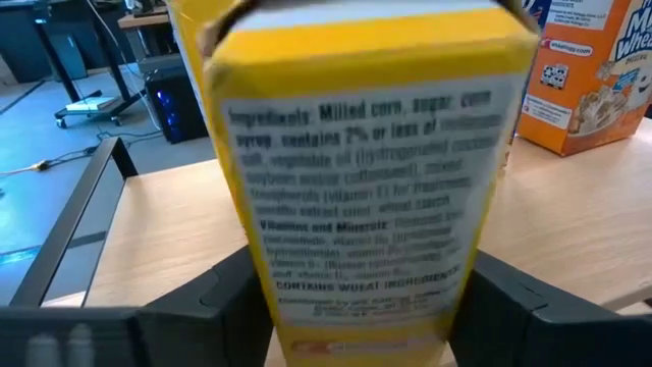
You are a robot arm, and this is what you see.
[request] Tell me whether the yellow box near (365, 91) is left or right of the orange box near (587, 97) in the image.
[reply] Left.
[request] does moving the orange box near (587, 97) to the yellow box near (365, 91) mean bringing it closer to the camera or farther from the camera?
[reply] Closer.
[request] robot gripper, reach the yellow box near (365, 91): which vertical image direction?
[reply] Up.
